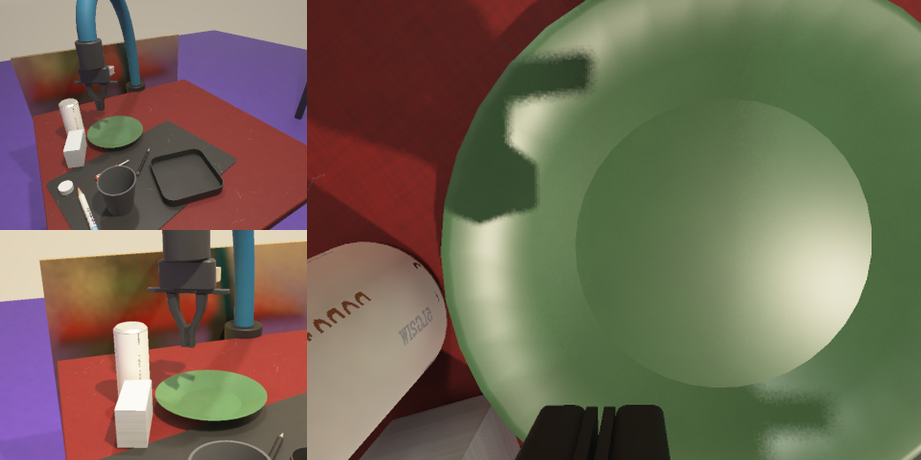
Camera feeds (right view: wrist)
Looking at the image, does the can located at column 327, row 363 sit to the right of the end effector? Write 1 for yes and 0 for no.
0

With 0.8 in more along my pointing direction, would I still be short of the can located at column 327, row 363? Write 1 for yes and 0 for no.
1

